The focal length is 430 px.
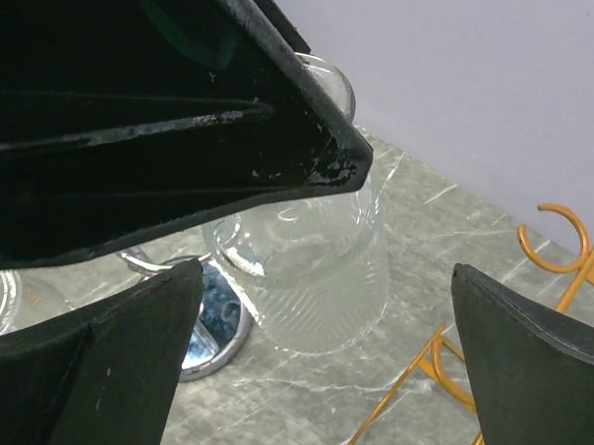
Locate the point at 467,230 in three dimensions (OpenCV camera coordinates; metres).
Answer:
(0.237, 0.011, 0.571)

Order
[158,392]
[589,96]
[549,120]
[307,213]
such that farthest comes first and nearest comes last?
[549,120], [589,96], [307,213], [158,392]

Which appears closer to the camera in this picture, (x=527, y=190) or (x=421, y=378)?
(x=421, y=378)

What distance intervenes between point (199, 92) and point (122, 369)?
66mm

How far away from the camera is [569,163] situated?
46.9 cm

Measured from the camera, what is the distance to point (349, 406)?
0.465m

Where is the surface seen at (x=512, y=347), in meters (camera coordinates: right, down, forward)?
(0.049, 0.029, 0.093)

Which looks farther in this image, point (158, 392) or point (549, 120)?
point (549, 120)

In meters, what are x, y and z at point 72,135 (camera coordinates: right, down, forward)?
(-0.036, -0.014, 0.072)

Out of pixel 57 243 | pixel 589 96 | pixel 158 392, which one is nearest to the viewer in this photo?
pixel 57 243

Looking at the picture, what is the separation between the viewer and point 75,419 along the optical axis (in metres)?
0.085

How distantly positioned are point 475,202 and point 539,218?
8.8 centimetres

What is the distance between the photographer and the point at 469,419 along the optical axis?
1.486 ft

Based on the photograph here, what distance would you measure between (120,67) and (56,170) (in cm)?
2.2

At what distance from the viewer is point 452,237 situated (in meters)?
0.566

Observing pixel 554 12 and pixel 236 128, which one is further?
pixel 554 12

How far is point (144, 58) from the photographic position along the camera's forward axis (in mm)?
74

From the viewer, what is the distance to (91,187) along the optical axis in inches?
3.30

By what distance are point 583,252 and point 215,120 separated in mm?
188

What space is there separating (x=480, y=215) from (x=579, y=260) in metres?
0.416

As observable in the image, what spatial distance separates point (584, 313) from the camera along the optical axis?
1.667ft

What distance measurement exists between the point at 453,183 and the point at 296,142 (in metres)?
0.568

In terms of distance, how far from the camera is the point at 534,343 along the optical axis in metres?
0.081
